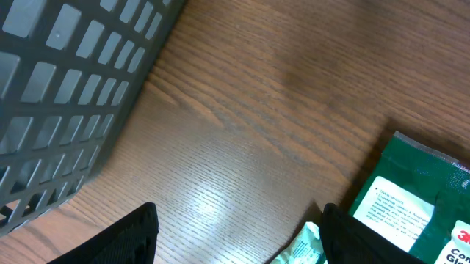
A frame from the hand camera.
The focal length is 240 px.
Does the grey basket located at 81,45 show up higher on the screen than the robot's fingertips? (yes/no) yes
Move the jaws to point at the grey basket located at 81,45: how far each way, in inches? left: 4.0, up: 2.2
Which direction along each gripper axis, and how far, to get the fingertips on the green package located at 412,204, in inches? right: 6.1, down: 3.0, forward: 3.5
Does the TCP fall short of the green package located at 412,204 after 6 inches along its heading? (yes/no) no
